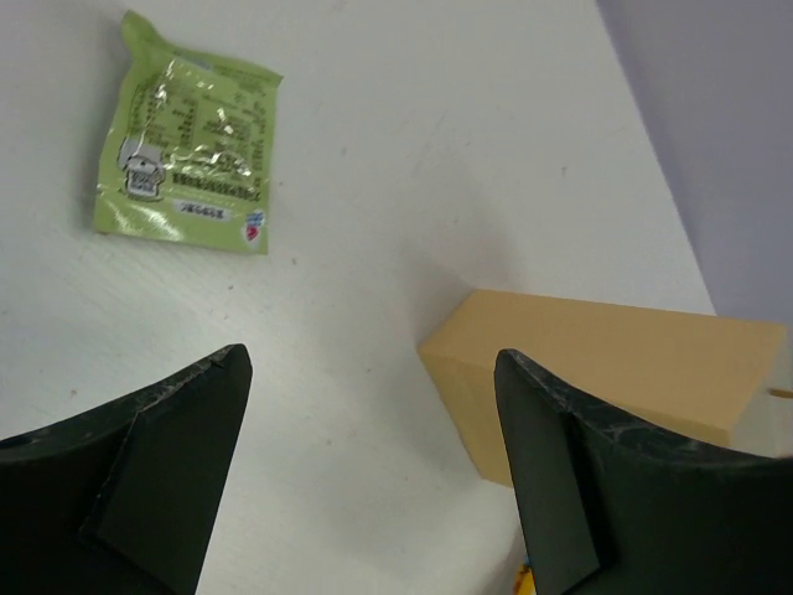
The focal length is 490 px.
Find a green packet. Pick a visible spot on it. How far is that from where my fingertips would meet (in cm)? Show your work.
Where the fingertips would meet: at (369, 357), depth ≈ 14.9 cm
Green packet: at (188, 145), depth ≈ 25.1 cm
Ahead = object depth − fingertip depth = 25.1 − 14.9 = 10.2 cm
Right of the fingertips ≈ -9.7 cm
Down from the fingertips ≈ -9.8 cm
Total distance = √(ahead² + right² + down²) = √(10.2² + (-9.7)² + (-9.8)²) = 17.2 cm
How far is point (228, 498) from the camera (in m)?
0.28
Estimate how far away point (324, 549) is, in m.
0.33
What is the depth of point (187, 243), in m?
0.25
